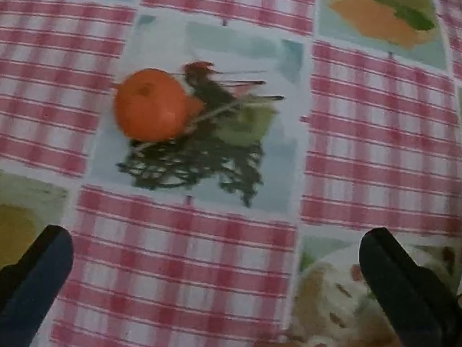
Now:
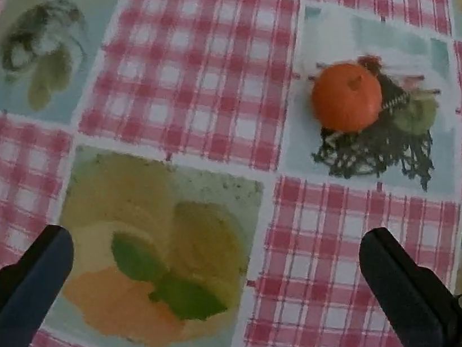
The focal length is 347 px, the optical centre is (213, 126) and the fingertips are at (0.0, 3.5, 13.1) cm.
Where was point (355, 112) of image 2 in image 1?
[147, 121]
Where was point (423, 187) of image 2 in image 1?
[246, 204]
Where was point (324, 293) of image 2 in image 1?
[124, 305]
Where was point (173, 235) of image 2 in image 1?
out of view
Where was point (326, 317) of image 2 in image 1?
[128, 330]
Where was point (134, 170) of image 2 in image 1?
out of view
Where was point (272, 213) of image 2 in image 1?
[74, 220]
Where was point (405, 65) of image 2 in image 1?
[242, 70]
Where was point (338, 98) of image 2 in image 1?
[127, 105]
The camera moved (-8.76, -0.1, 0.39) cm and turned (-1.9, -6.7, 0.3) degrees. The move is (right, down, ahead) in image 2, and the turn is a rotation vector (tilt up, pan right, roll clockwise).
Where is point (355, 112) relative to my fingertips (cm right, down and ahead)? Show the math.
Match in image 1: (147, 121)
Lens distortion: small
With the camera's turn undone = (147, 121) rotated by (1.9, 6.7, -0.3) degrees = (188, 110)
Parallax in x = 188 - 355 = -167 px
Pixels from centre = 188 - 213 = -25 px
Depth = (focal length * move right - pixels from centre * move ahead) / parallax = (347 * (-8.76) - (-25) * 0.39) / (-167) = (-3039.72 - (-9.75)) / (-167) = -3029.97 / (-167) = 18.1 cm
Right of the camera: about 7.9 cm
Down from the camera: about -0.8 cm
Offset = (right, down, depth) - fingertips = (7.9, -0.8, 18.1) - (0.0, 3.5, 13.1) = (7.9, -4.3, 5.0) cm
Would the fingertips close on that exact spot? no
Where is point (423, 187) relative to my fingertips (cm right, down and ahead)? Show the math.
Match in image 1: (246, 204)
Lens distortion: too large to triangulate
Depth: about 18.0 cm
Right of the camera: about 12.8 cm
Down from the camera: about 3.7 cm
Offset = (right, down, depth) - fingertips = (12.8, 3.7, 18.0) - (0.0, 3.5, 13.1) = (12.8, 0.2, 4.9) cm
Would the fingertips close on that exact spot? no
